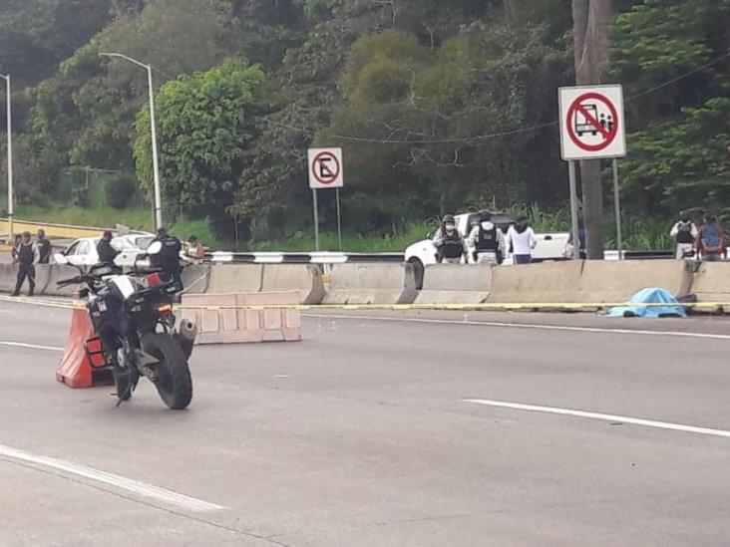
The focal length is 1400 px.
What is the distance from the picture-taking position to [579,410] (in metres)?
11.6

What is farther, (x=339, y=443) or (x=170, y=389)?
(x=170, y=389)

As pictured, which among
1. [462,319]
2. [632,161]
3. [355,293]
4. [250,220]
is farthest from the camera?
[250,220]

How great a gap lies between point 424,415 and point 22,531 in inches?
182

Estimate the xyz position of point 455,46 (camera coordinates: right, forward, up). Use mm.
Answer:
(3098, 48000, 7806)

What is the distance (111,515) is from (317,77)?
163ft

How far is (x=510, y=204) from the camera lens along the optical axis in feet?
151

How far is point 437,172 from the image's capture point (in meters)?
48.7

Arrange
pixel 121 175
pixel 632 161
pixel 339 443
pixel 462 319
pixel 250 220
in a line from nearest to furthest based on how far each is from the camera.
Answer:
pixel 339 443
pixel 462 319
pixel 632 161
pixel 250 220
pixel 121 175

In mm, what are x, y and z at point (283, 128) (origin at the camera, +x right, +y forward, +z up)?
(-3181, 54719, 5698)

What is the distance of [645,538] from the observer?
7164mm

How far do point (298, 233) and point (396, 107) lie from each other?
9528 mm

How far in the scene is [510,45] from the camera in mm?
46125

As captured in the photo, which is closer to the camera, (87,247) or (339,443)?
(339,443)

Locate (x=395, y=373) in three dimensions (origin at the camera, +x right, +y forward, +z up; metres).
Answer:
(0.33, 15.16, -1.08)

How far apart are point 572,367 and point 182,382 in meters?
4.60

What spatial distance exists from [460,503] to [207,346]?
11.4 meters

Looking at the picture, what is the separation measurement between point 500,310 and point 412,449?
44.2 feet

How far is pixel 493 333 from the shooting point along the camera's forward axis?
64.1ft

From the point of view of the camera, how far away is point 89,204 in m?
78.9

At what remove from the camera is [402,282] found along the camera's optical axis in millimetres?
26000

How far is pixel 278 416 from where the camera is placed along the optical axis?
1198cm

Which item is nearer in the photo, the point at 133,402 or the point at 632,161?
the point at 133,402
